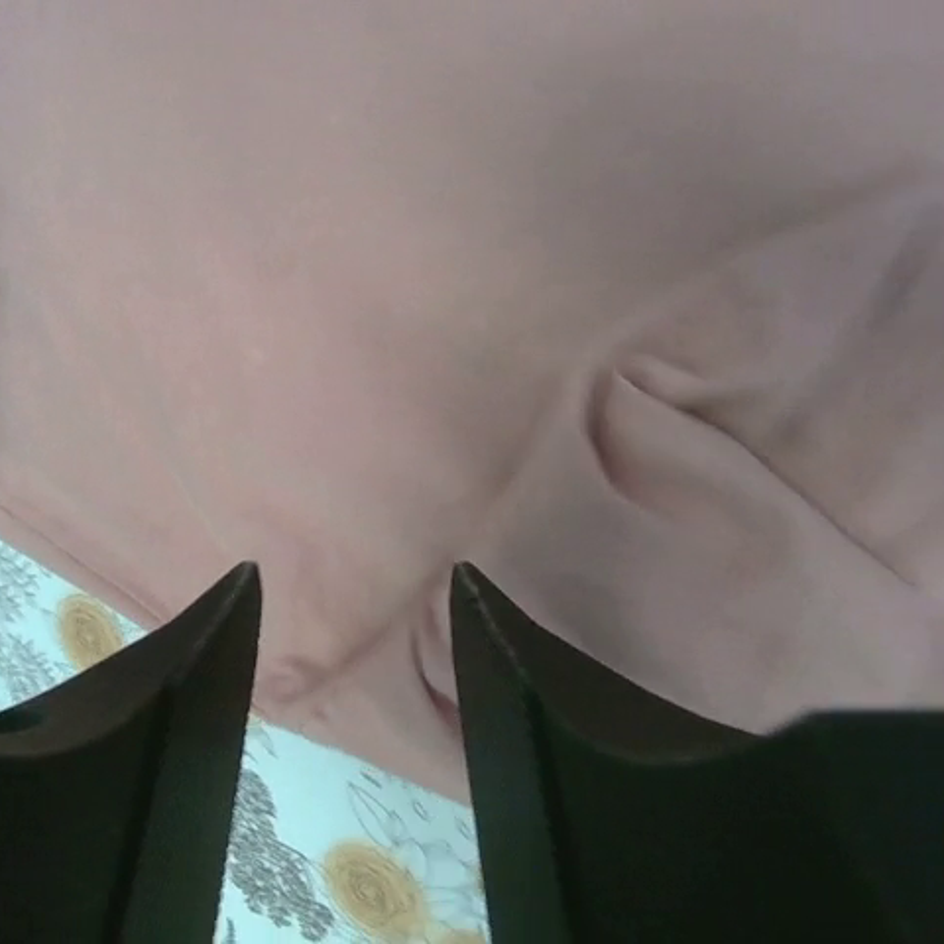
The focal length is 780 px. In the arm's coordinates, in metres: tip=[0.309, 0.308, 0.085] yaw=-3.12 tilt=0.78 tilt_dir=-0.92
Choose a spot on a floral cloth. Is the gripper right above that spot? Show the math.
Floral cloth: pixel (345, 854)
Spot straight below the gripper: (485, 493)
Error right in the image ≈ -0.049 m
Error up in the image ≈ -0.142 m
Image right, in the arm's axes = (cos(yaw), sin(yaw)) = (cos(-3.12), sin(-3.12)) = (-1.000, -0.022)
Image up, in the arm's axes = (-sin(yaw), cos(yaw)) = (0.022, -1.000)
Move = error right · image right + error up · image up = -0.049 · (-1.000, -0.022) + (-0.142) · (0.022, -1.000) = (0.046, 0.143) m
New position = tip + move = (0.309, 0.308) + (0.046, 0.143) = (0.355, 0.451) m
Distance to move = √(0.046² + 0.143²) = 0.150 m
Lined up (within 0.02 m)? 0.150 ≥ 0.02, so no
